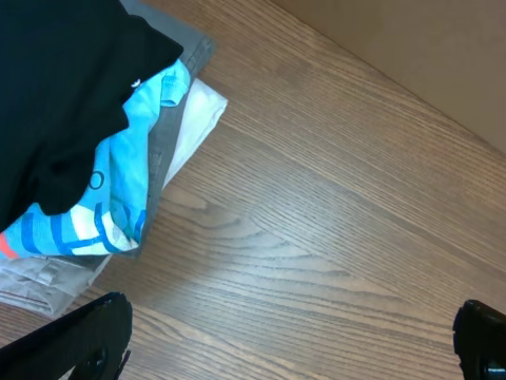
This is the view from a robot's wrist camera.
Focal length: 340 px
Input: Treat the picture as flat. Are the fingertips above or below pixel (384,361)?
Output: The fingertips appear above pixel (384,361) in the picture.
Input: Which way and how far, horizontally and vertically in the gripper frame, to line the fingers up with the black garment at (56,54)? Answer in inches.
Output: You'd move 6.1 in to the left and 2.2 in up.
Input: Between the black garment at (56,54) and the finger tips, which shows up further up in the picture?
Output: The black garment at (56,54) is further up in the picture.
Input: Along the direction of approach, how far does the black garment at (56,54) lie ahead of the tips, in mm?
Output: About 167 mm, forward only.
